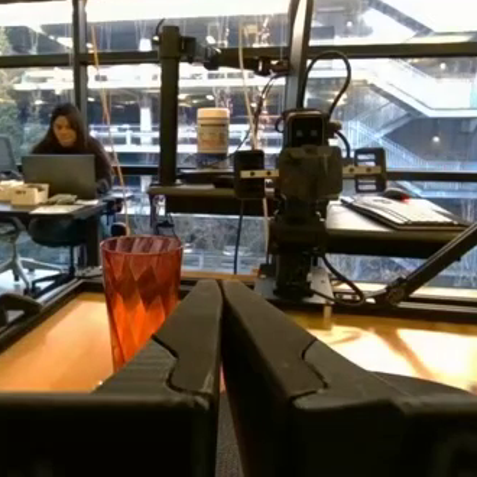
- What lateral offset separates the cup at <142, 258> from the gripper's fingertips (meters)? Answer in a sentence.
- Lining my fingers up with the cup at <142, 258> takes a sideways move of 0.04 meters to the left.
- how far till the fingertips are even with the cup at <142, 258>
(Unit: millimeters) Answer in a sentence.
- Projected onto the approach axis, the distance from the fingertips to the cup at <142, 258> comes to 347 millimeters.
